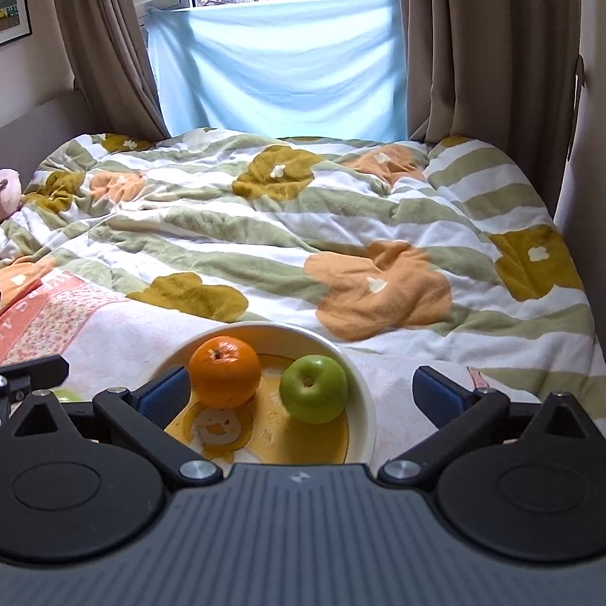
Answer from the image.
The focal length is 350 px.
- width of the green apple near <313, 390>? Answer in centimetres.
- ~5.1 centimetres
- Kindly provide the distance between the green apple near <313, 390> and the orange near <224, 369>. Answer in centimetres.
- ~7.1 centimetres
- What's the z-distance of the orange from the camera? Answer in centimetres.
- ~26.0 centimetres
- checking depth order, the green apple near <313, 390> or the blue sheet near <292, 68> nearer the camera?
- the green apple
